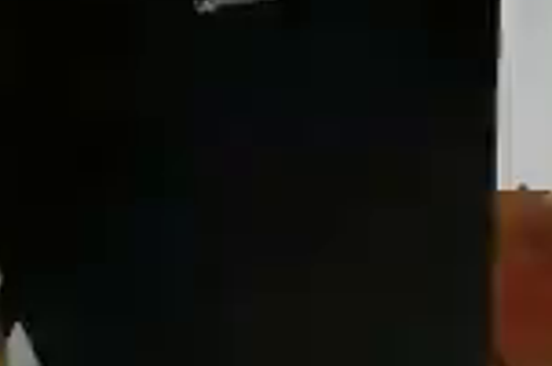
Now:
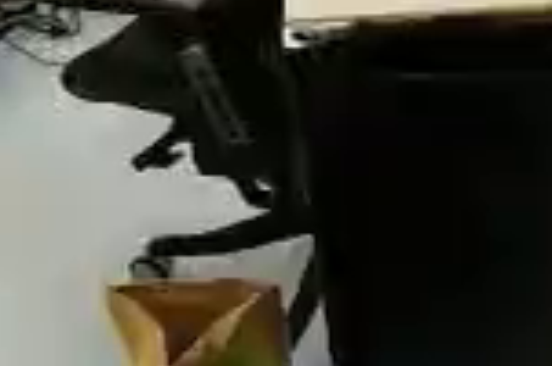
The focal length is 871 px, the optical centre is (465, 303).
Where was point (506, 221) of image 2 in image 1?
[107, 101]
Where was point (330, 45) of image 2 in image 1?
out of view
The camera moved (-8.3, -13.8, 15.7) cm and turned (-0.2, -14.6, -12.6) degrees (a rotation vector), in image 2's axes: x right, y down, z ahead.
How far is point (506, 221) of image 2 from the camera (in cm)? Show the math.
In image 1: (107, 101)
Lens distortion: small
With the camera's turn undone = (107, 101) rotated by (0.2, 14.6, 12.6) degrees = (393, 65)
Parallax in y = 65 - 221 = -156 px
Pixels from centre = 65 - 303 = -238 px
Depth = (focal length * move down - pixels from centre * move ahead) / parallax = (871 * (-13.8) - (-238) * 15.7) / (-156) = (-12019.8 - (-3736.6)) / (-156) = -8283.2 / (-156) = 53.1 cm
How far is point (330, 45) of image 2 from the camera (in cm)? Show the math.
In image 1: out of view, so can't triangulate
Estimated depth ~ 45.3 cm
